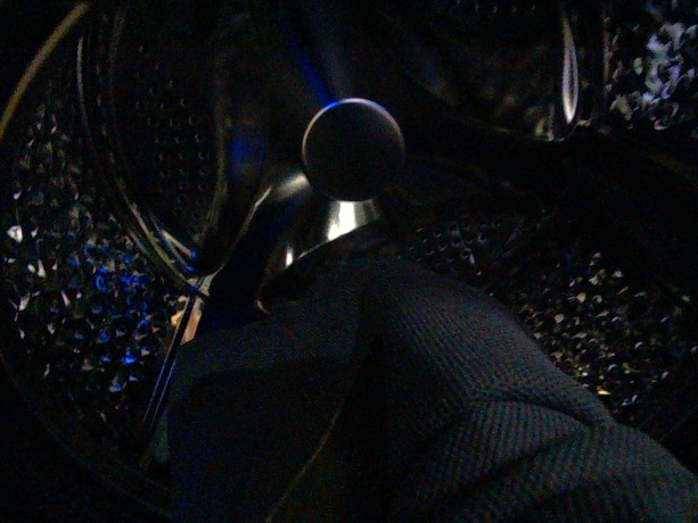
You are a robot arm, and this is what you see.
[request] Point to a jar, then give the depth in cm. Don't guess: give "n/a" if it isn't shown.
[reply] n/a
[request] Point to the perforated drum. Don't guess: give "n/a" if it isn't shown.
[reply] <81, 283>
